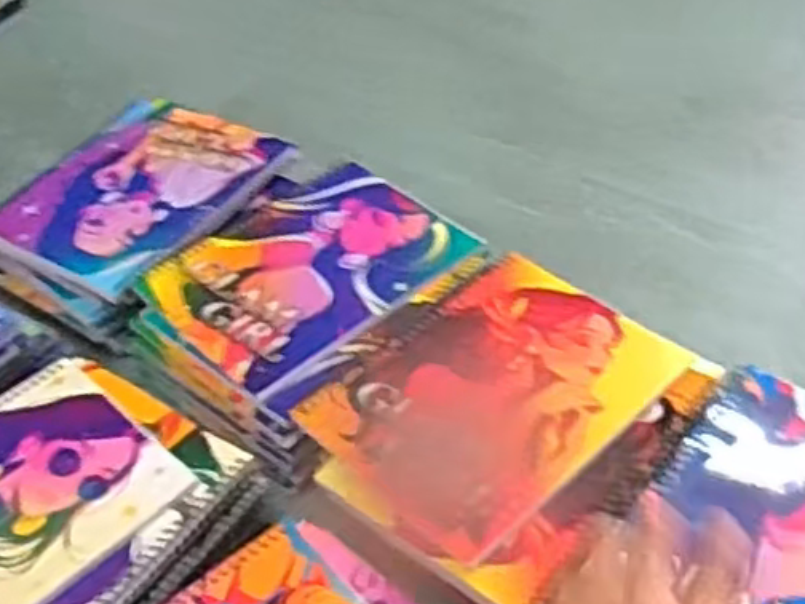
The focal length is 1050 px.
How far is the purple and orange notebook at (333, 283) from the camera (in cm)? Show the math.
Opposite edges: (189, 349), (412, 196)
True size ≈ 18.7 cm
Size in the image = √((412 - 189)² + (349 - 196)²) = 270 px
Depth = focal length · true size / size in the image = 1050 · 18.7 / 270 = 72.7 cm
